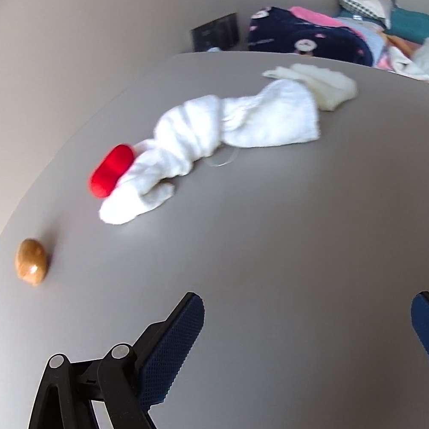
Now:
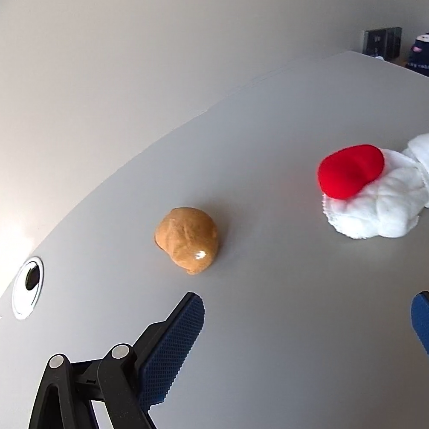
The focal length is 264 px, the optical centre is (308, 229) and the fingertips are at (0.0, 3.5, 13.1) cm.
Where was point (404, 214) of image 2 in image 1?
[135, 192]
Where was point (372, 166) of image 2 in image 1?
[119, 162]
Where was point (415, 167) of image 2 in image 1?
[155, 146]
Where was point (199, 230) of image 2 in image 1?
[28, 252]
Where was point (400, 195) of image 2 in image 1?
[136, 176]
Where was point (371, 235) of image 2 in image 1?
[133, 216]
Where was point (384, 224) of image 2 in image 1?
[127, 205]
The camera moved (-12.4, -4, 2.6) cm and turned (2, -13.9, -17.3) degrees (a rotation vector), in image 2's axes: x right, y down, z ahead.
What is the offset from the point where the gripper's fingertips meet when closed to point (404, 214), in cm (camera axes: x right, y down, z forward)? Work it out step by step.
Same point in image 1: (135, 192)
Lens distortion: too large to triangulate
Depth ~ 15.0 cm
Right of the camera ~ 5.7 cm
Down from the camera ~ -0.9 cm
From the fingertips = (right, down, depth) - fingertips = (5.7, -0.9, 15.0) - (0.0, 3.5, 13.1) = (5.7, -4.4, 1.9) cm
Is that point where the fingertips would close? no
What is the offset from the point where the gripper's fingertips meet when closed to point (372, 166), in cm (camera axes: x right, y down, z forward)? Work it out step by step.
Same point in image 1: (119, 162)
Lens distortion: too large to triangulate
Depth ~ 16.4 cm
Right of the camera ~ 4.1 cm
Down from the camera ~ -4.1 cm
From the fingertips = (right, down, depth) - fingertips = (4.1, -4.1, 16.4) - (0.0, 3.5, 13.1) = (4.1, -7.6, 3.3) cm
Is that point where the fingertips would close? no
